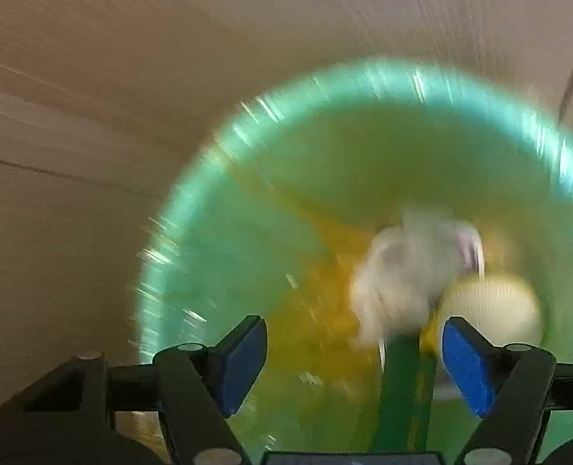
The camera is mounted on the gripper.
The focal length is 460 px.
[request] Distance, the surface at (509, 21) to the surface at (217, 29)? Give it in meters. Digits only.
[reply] 0.154
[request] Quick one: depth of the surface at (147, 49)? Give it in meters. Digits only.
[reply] 0.230
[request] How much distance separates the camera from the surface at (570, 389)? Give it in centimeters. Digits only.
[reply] 7.6
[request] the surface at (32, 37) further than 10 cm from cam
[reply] yes
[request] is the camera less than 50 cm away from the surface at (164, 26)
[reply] yes
